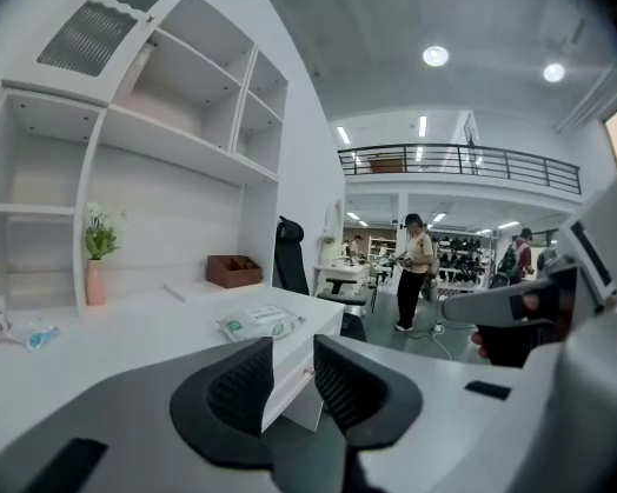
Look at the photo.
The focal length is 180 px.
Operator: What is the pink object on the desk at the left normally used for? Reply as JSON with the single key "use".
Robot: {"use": "holding flowers"}
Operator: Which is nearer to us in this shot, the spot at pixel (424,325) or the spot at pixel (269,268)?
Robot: spot at pixel (269,268)
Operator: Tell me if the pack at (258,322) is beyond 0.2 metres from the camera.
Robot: yes
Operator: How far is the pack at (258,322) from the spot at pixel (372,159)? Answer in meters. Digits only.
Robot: 4.84
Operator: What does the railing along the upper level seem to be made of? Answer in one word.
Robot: Metal
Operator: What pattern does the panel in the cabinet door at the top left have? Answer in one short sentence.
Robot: It has a pattern of wavy ridges.
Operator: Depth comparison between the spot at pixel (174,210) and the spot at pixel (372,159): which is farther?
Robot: spot at pixel (372,159)
